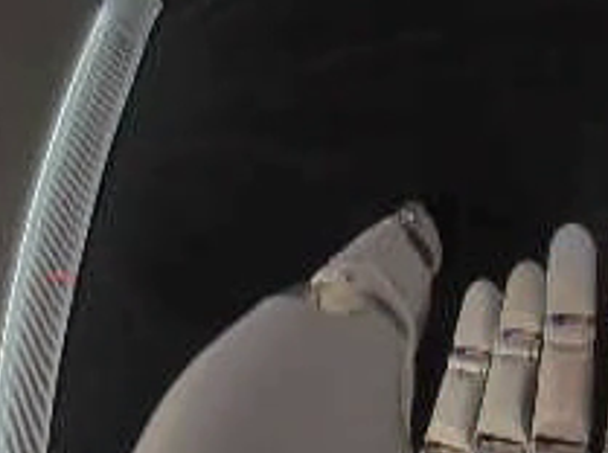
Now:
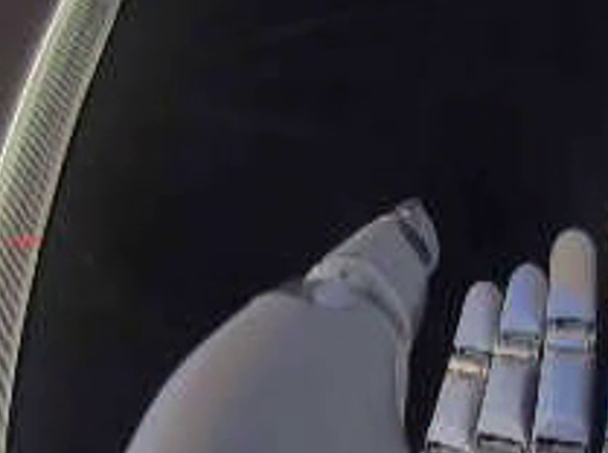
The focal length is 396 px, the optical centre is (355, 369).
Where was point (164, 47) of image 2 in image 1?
[194, 82]
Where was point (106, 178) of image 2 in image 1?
[140, 215]
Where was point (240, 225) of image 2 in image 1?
[281, 268]
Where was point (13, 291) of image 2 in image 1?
[49, 327]
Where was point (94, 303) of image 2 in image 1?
[132, 342]
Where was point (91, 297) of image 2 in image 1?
[129, 336]
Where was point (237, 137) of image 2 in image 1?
[274, 177]
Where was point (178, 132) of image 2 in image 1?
[213, 169]
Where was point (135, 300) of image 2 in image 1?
[174, 342]
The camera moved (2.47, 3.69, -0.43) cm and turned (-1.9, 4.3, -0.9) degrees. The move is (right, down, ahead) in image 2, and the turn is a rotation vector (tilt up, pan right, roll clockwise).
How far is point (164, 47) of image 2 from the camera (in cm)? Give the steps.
Same point in image 1: (194, 82)
Lens distortion: too large to triangulate
Estimated depth ≈ 87.0 cm
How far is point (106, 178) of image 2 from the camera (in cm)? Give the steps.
Same point in image 1: (140, 215)
Lens distortion: too large to triangulate
Estimated depth ≈ 85.7 cm
